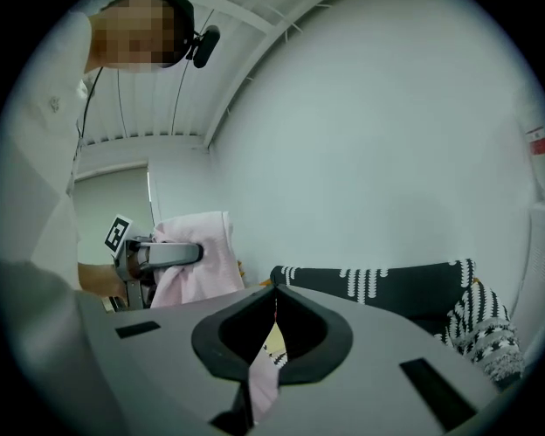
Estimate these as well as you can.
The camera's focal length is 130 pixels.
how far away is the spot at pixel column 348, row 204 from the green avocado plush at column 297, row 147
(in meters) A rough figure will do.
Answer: not found
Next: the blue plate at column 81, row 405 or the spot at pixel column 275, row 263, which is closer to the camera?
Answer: can't see any blue plate
